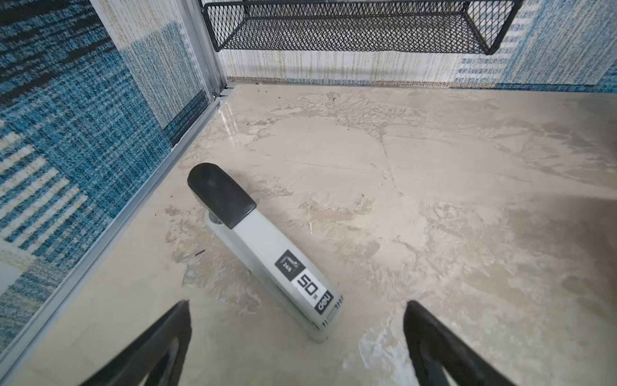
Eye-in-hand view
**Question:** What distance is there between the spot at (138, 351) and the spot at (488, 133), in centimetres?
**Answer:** 35.6 centimetres

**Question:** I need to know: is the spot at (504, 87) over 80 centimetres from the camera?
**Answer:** no

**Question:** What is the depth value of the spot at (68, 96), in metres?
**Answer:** 0.229 metres

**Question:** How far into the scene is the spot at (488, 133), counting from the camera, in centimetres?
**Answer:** 26.0 centimetres

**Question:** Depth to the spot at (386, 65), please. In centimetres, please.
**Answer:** 35.8 centimetres

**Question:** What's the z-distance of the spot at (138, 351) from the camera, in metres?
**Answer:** 0.064 metres

